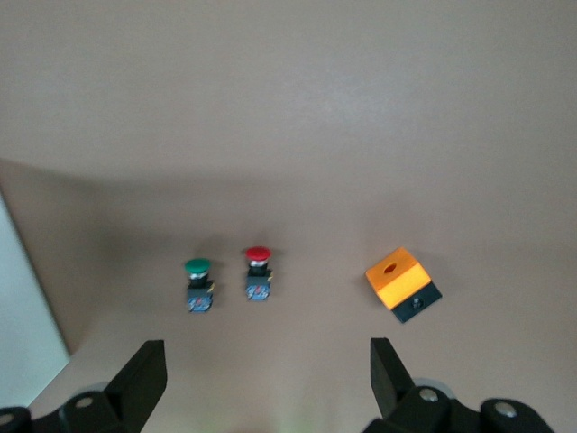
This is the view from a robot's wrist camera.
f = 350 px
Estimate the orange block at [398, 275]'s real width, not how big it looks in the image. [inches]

Approx. 3 inches

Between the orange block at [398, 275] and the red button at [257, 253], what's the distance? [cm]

Approx. 21 centimetres

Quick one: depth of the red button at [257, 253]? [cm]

Approx. 53 centimetres

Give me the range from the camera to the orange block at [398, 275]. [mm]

Approx. 489 millimetres

